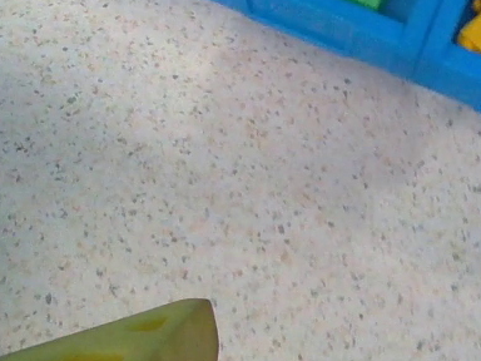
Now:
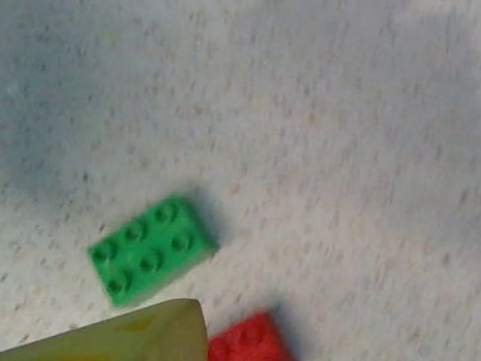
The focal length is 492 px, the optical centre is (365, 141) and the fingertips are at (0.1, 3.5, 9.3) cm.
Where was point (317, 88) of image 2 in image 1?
[292, 225]
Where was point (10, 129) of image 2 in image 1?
out of view
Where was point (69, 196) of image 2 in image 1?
[28, 318]
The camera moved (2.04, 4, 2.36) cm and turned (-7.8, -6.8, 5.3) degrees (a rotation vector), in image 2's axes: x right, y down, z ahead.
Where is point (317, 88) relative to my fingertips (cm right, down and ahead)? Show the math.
Match in image 1: (292, 225)
Lens distortion: small
Corrected for the turn = (292, 225) rotated by (7.8, 6.8, -5.3) degrees = (356, 160)
Shift in y = 160 − 88 = 72 px
Pixels from centre = 160 − 141 = 19 px
Depth = (focal length × move down − pixels from centre × move ahead) / shift = (492 × 4 − 19 × 2.36) / 72 = (1968 − 44.84) / 72 = 1923.16 / 72 = 26.7 cm
Right of the camera = (x − centre x) × depth / focal length = (317 − 365) × 26.7 / 492 = -2.6 cm
Down from the camera = (y − centre y) × depth / focal length = (88 − 141) × 26.7 / 492 = -2.9 cm
From the fingertips = (right, down, depth) − fingertips = (-2.6, -2.9, 26.7) − (0.1, 3.5, 9.3) = (-2.7, -6.4, 17.4) cm
If I closed now, would that point be between the fingertips? no
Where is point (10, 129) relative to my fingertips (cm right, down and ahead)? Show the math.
Match in image 1: out of view, so can't triangulate
Depth ≈ 26.5 cm
Right of the camera ≈ -19.4 cm
Down from the camera ≈ -0.7 cm
From the fingertips = (right, down, depth) − fingertips = (-19.4, -0.7, 26.5) − (0.1, 3.5, 9.3) = (-19.5, -4.2, 17.2) cm
If I closed now, would that point be between the fingertips? no
